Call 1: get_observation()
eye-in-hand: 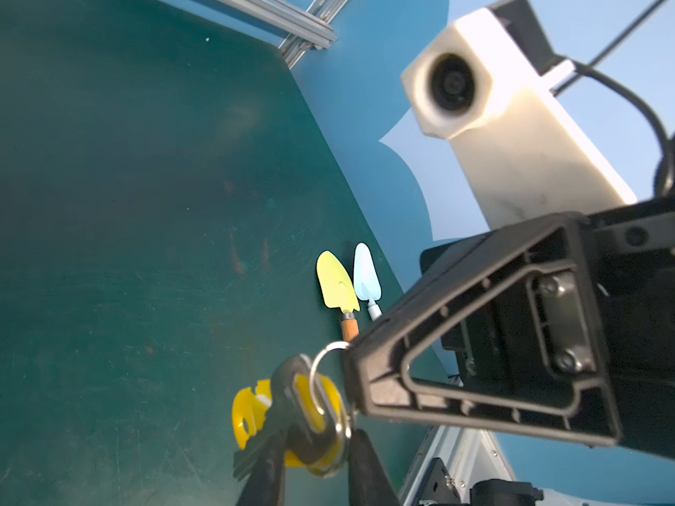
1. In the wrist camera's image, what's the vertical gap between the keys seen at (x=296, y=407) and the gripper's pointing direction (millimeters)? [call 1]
Up 3 millimeters
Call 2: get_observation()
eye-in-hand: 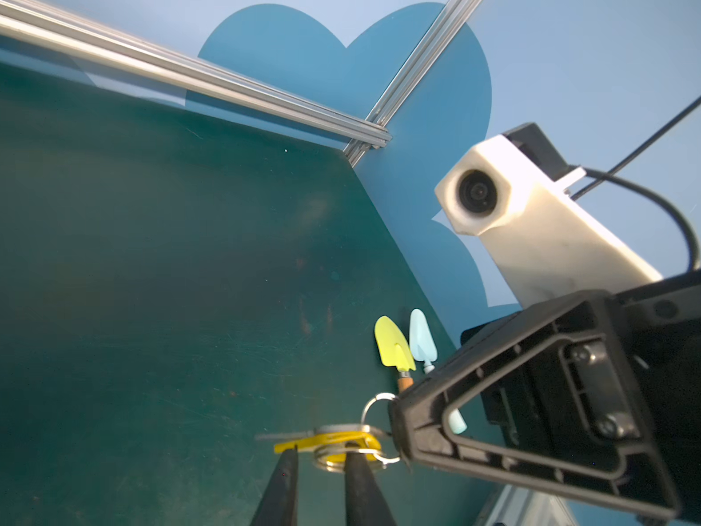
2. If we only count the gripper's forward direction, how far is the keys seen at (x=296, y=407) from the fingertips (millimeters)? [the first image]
Roughly 9 millimeters
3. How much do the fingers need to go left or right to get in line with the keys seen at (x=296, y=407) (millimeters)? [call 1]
Left 5 millimeters
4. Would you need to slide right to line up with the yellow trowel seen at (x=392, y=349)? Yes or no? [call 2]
Yes
